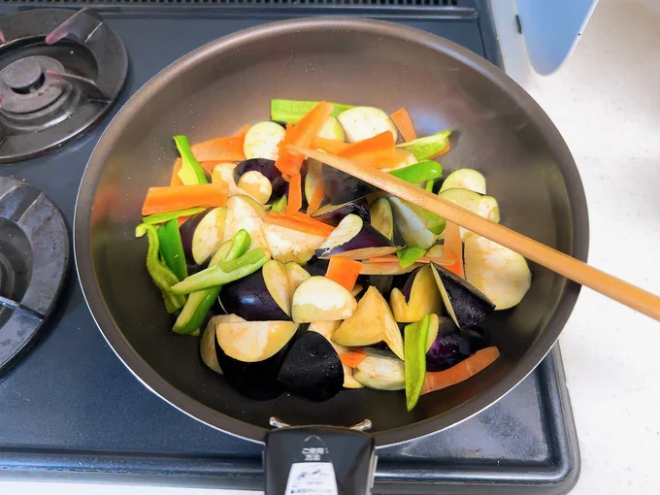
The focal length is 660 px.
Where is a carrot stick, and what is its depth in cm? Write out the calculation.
Position in the image: (182, 198)
Edges: (145, 202), (225, 193)
Span in pixels = √((225 − 145)² + (202 − 193)²) = 81 px
Real span ≈ 4.8 cm
Distance = focal length × real span ÷ span in pixels = 660 × 4.8 ÷ 81 = 39.1 cm
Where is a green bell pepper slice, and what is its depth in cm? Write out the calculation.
Position in the image: (415, 359)
Edges: (411, 410), (420, 319)
Span in pixels = √((420 − 411)² + (410 − 319)²) = 91 px
Real span ≈ 4.6 cm
Distance = focal length × real span ÷ span in pixels = 660 × 4.6 ÷ 91 = 33.4 cm
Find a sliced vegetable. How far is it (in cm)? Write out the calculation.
Position in the image: (222, 273)
Edges: (172, 291), (267, 256)
Span in pixels = √((267 − 172)² + (291 − 256)²) = 101 px
Real span ≈ 5.4 cm
Distance = focal length × real span ÷ span in pixels = 660 × 5.4 ÷ 101 = 35.3 cm
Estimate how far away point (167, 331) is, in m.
0.357
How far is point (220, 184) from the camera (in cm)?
39.8
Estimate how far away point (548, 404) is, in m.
0.337
